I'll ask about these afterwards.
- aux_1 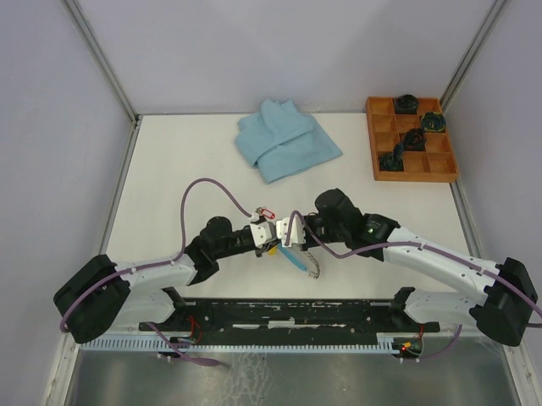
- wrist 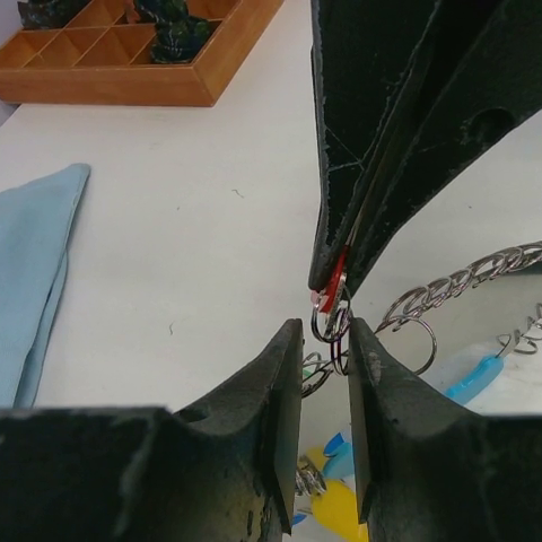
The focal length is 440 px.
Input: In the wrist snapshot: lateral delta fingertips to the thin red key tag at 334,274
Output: right 3 millimeters
